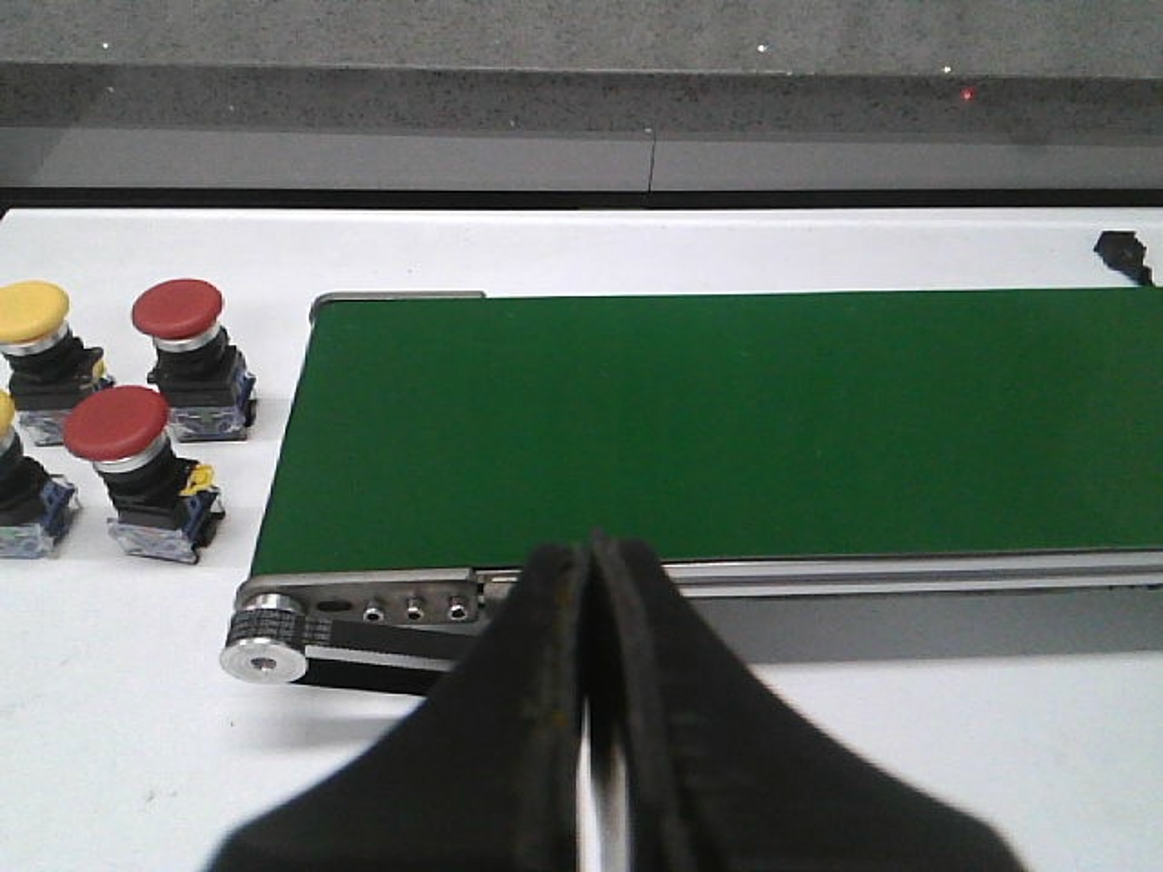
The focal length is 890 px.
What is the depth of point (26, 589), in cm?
37.3
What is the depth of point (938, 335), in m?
0.402
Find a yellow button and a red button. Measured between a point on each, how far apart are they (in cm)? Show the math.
Yellow button: at (33, 307), depth ≈ 38.9 cm
Red button: at (184, 307), depth ≈ 39.3 cm
Gap in the image plane ≈ 6.3 cm
Depth gap = 39.3 − 38.9 = 0.4 cm
Distance = √(gap in the image plane² + depth gap²) = √(6.3² + 0.4²) = 6.3 cm
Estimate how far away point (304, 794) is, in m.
0.063
